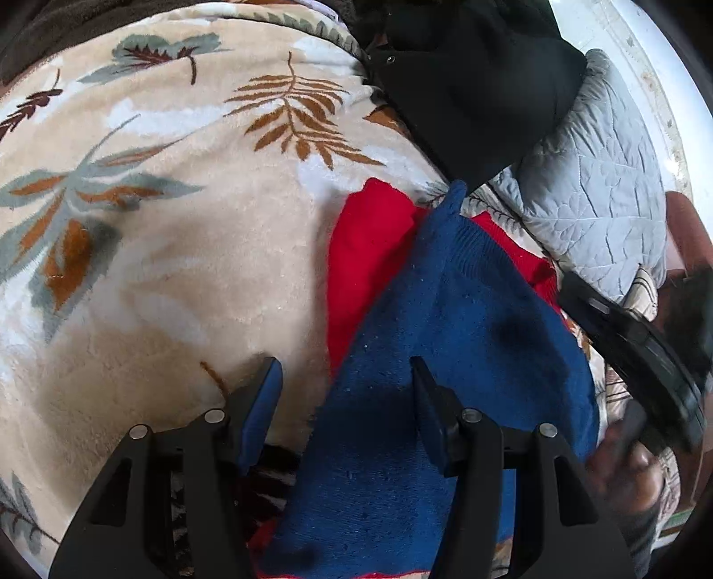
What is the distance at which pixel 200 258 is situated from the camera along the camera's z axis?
0.375 feet

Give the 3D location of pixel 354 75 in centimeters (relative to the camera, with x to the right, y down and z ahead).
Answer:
(1.4, -26.5, 26.0)

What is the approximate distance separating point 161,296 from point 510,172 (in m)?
0.401

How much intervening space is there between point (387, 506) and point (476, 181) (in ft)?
0.930

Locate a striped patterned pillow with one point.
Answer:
(644,294)

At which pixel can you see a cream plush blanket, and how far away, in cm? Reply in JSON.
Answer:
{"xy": [186, 250], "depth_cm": 11.2}

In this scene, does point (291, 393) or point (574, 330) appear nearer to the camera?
point (291, 393)

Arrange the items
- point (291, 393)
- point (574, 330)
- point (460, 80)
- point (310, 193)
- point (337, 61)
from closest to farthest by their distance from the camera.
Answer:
point (291, 393)
point (310, 193)
point (460, 80)
point (337, 61)
point (574, 330)

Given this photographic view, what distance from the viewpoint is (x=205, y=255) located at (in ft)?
0.382

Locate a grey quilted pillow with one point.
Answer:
(597, 187)

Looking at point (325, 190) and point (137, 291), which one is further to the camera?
point (325, 190)

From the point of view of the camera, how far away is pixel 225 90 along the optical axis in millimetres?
161

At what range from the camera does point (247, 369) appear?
11.0cm

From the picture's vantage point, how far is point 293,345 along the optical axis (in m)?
0.126

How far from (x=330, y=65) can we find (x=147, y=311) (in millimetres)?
317

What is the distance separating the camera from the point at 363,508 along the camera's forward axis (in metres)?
0.075

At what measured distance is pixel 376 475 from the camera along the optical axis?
8.4 cm

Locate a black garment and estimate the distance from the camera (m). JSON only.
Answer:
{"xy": [481, 85], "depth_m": 0.196}

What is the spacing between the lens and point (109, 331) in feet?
0.249

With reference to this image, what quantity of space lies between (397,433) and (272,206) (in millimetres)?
130

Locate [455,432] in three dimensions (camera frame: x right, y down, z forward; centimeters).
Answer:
(3.4, 4.3, 7.0)
